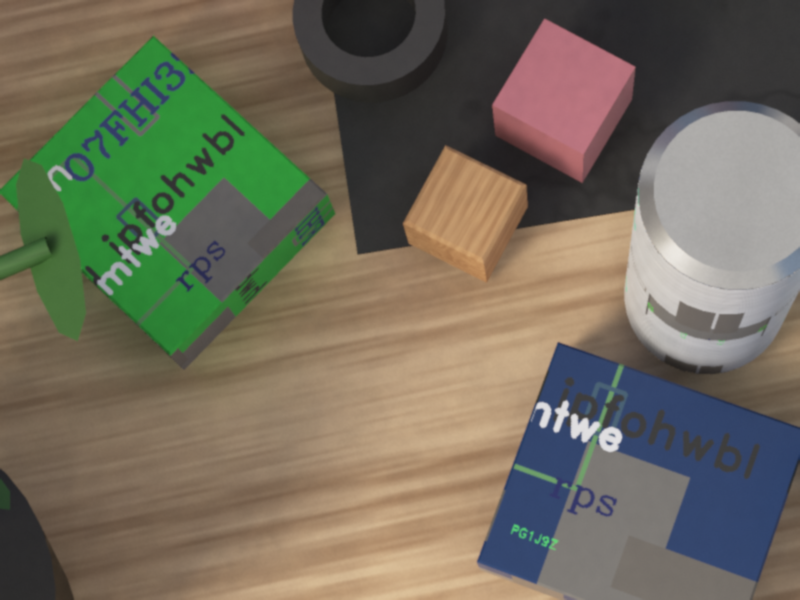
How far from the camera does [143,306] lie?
0.678 metres

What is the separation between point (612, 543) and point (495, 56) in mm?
176

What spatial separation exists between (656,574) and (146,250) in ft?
0.639

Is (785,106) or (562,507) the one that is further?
(785,106)

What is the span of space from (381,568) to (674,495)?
10.0cm

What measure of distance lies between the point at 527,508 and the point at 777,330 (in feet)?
0.322

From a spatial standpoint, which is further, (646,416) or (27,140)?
(27,140)

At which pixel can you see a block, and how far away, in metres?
[563,100], 0.674 metres

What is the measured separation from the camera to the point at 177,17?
728 mm

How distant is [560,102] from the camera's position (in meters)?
0.674

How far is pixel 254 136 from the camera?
2.258 feet

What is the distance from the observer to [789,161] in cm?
56.3

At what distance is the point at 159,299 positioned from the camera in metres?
0.679

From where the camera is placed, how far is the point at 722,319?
59.8 cm

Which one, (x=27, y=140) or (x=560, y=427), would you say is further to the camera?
(x=27, y=140)

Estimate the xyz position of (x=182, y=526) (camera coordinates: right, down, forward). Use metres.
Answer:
(-0.072, 0.075, 0.689)

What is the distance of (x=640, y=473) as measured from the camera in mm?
653

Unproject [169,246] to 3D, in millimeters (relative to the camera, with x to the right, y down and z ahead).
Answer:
(-75, -18, 682)

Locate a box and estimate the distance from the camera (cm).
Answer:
[176,201], 68.5 cm
